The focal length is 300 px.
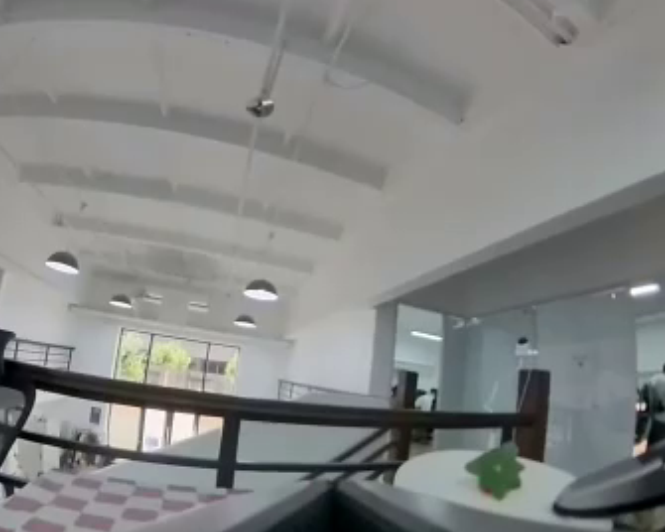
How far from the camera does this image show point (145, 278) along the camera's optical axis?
5.564 metres

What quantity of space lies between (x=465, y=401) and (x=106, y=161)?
6386 mm

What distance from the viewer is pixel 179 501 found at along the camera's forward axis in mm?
564

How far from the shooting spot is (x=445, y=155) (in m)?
2.808

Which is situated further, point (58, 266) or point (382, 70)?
point (58, 266)

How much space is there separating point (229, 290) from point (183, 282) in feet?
3.166

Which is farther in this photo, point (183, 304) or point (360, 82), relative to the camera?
point (183, 304)

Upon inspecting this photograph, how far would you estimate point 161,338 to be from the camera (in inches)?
202.55

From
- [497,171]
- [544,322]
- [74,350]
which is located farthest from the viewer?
[74,350]

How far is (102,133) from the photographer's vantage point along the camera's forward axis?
125.57 inches

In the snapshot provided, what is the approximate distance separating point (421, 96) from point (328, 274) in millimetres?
3318

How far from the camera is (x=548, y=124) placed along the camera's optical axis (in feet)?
5.717

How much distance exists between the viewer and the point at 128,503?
484mm

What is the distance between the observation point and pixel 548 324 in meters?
3.306

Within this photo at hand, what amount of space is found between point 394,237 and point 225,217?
2648 millimetres

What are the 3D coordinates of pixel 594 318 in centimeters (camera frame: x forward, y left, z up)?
(276.6, -297.2, -44.5)

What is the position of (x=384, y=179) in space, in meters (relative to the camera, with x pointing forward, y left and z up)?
(3.867, -0.653, 1.114)

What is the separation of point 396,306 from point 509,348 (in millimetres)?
1716

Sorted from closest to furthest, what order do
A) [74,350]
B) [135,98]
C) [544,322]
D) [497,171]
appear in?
[497,171] → [135,98] → [544,322] → [74,350]

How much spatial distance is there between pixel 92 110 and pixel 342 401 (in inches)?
166.23

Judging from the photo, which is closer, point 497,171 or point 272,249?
point 497,171

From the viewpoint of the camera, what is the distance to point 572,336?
116.17 inches

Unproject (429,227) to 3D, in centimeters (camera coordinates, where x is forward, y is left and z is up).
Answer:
(281.8, -91.2, 38.2)
